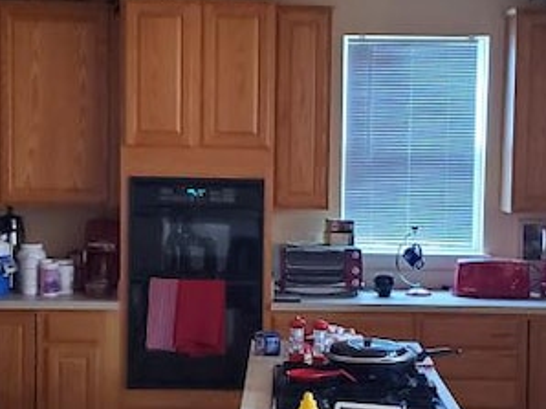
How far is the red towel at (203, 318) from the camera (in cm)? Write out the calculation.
Opposite edges: (200, 279), (200, 356)
Actual size ≈ 37.5 cm
Size in pixels = 356 - 279 = 77 px
Focal length ≈ 1090 px
Depth = focal length × actual size / size in pixels = 1090 × 37.5 / 77 = 530.8 cm
